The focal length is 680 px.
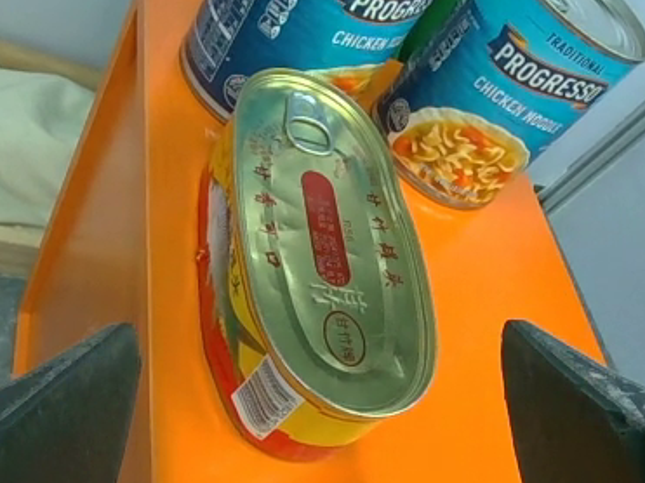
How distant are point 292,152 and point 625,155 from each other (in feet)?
3.050

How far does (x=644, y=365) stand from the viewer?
3.158 ft

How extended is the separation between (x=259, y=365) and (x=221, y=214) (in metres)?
0.058

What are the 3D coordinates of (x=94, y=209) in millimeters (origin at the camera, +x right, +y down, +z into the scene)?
(-127, -18, 380)

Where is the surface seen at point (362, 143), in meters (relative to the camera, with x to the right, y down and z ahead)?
(0.016, -0.039, 0.271)

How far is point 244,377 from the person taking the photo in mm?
208

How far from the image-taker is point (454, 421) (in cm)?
26.7

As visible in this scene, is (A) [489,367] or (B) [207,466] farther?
(A) [489,367]

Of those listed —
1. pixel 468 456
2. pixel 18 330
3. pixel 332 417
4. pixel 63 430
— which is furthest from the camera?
pixel 18 330

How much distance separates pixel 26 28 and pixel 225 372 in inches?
22.75

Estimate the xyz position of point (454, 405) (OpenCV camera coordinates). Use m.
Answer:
(0.053, 0.066, 0.272)

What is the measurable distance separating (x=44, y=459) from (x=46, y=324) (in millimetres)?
422

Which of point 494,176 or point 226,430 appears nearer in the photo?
point 226,430

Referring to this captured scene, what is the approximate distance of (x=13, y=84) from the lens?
0.623 m

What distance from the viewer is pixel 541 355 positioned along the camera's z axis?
0.120m

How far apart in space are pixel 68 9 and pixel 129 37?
0.372m

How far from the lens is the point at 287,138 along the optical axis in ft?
0.822

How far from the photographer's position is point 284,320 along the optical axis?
20.2cm

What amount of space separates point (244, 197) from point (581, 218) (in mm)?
984

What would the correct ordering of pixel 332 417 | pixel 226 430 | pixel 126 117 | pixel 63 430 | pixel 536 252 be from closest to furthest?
pixel 63 430, pixel 332 417, pixel 226 430, pixel 126 117, pixel 536 252

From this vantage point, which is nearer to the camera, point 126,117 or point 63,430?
point 63,430

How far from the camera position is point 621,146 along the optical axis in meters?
1.029

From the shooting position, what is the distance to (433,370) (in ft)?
0.697
